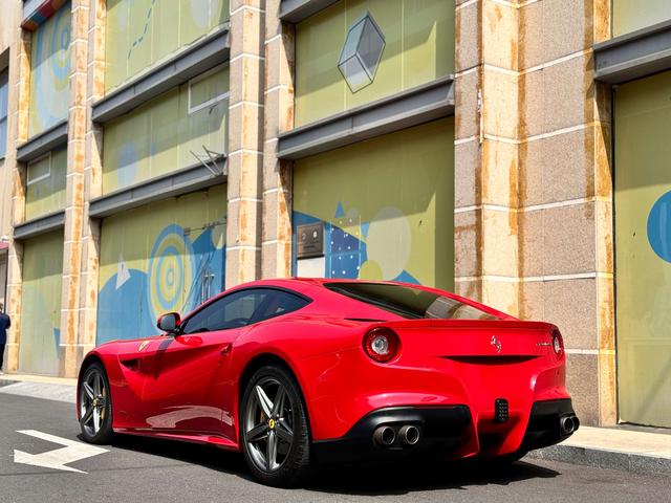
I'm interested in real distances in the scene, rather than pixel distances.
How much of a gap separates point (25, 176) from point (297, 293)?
63.4 ft

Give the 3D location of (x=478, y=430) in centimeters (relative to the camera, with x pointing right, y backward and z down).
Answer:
(81, -505, 101)

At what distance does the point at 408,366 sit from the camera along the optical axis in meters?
4.91

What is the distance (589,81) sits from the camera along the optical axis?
9.09 metres

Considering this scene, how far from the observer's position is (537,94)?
9.70 metres

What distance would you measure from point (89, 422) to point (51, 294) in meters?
14.4

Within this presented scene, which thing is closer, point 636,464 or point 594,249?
point 636,464

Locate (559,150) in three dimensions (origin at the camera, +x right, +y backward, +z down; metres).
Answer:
(2.33, -9.32, -1.05)

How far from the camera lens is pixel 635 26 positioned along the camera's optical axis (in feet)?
29.3

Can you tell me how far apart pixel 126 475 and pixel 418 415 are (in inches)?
85.4

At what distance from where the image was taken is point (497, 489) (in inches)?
210

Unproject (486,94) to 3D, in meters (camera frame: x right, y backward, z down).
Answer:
(1.65, -9.75, -1.71)

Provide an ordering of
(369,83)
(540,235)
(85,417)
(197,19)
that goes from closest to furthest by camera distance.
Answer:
(85,417)
(540,235)
(369,83)
(197,19)

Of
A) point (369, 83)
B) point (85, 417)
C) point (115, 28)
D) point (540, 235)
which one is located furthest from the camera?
point (115, 28)

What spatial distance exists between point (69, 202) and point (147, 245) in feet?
10.7

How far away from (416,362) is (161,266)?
12.4 metres

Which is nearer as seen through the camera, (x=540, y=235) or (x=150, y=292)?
(x=540, y=235)

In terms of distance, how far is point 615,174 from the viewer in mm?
8969

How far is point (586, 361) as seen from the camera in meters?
8.73

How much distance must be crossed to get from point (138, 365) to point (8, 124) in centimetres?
1900

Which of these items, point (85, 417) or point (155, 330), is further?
point (155, 330)

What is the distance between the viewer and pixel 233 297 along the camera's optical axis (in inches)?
256

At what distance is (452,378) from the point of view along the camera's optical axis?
4.98m
